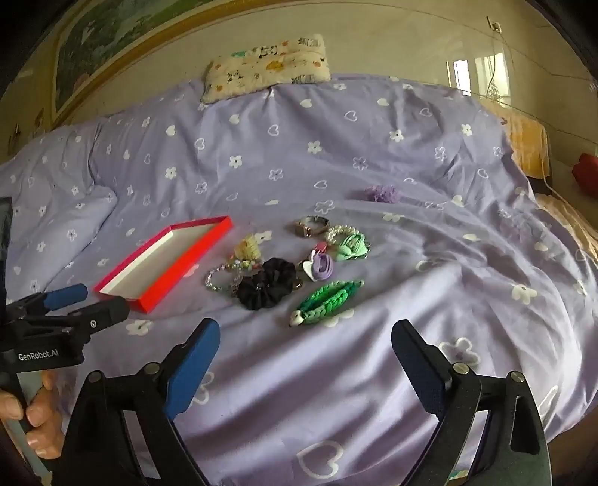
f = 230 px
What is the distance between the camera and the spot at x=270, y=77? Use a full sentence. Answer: Looking through the camera, the spot at x=270, y=77 is about 63.1 cm away.
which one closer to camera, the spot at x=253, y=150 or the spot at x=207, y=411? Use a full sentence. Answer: Comparing the spot at x=253, y=150 and the spot at x=207, y=411, the smaller distance from the camera belongs to the spot at x=207, y=411.
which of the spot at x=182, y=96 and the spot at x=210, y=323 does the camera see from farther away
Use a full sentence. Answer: Comparing the spot at x=210, y=323 and the spot at x=182, y=96, the more distant object is the spot at x=182, y=96.
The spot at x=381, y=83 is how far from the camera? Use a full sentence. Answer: The distance from the camera to the spot at x=381, y=83 is 58.8 cm.
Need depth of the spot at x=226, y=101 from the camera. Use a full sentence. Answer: As far as I can tell, the spot at x=226, y=101 is 63.1 cm from the camera.
